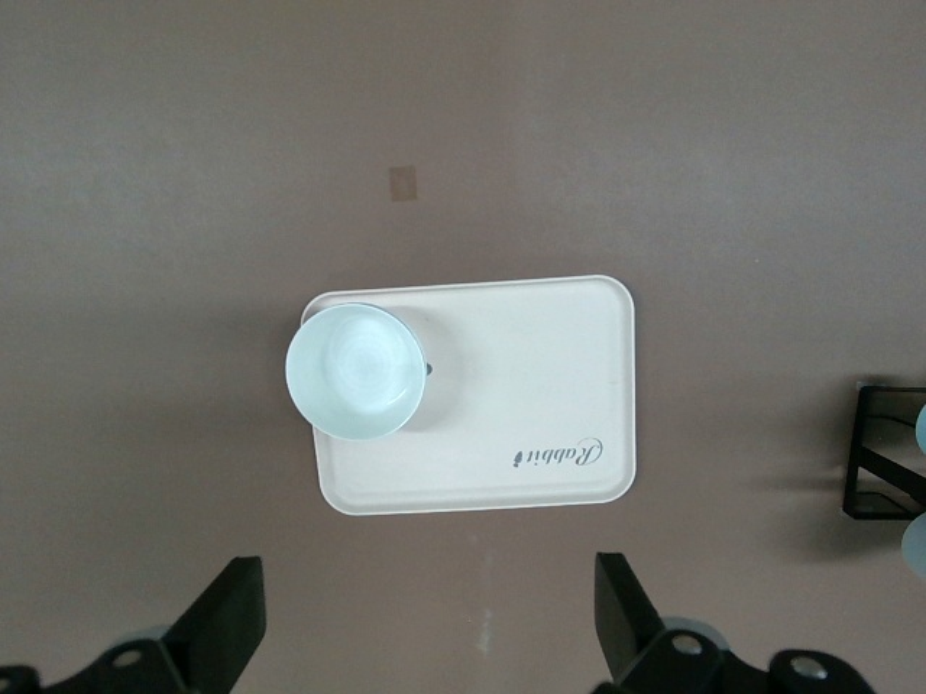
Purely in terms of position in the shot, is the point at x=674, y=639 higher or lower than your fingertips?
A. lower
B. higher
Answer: A
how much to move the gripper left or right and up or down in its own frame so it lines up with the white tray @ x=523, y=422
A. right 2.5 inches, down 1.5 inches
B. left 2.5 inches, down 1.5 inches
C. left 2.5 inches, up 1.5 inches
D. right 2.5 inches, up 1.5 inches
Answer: A
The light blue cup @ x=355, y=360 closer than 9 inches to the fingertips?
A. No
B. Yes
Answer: A
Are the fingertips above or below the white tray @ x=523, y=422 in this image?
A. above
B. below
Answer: B
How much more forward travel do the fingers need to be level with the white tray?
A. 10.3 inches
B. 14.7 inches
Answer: B
